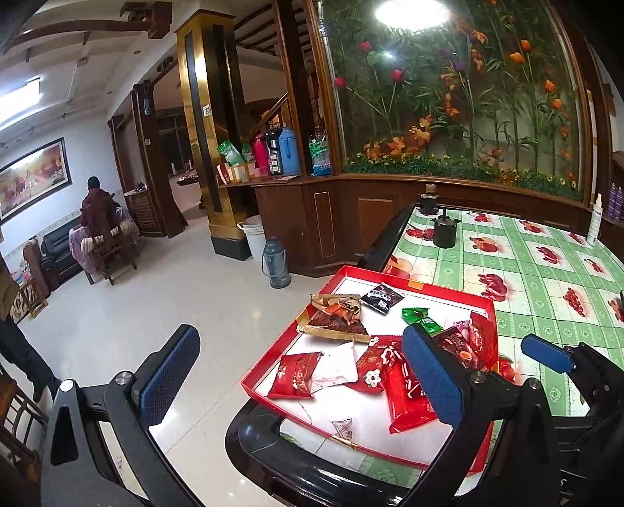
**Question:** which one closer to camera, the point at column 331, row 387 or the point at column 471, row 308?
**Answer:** the point at column 331, row 387

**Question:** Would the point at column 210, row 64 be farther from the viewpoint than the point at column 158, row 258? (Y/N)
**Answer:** N

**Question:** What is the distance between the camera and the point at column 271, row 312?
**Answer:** 1.52 metres

